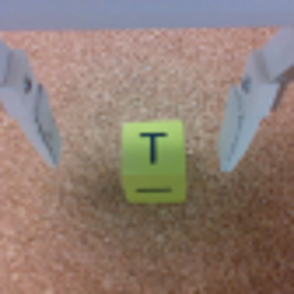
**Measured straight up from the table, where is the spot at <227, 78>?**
0 mm.

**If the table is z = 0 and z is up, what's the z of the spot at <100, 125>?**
0 mm.

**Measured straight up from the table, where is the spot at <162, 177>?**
31 mm.

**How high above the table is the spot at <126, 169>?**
34 mm.

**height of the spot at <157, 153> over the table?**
35 mm.

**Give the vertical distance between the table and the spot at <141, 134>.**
35 mm.

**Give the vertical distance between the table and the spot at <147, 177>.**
31 mm.

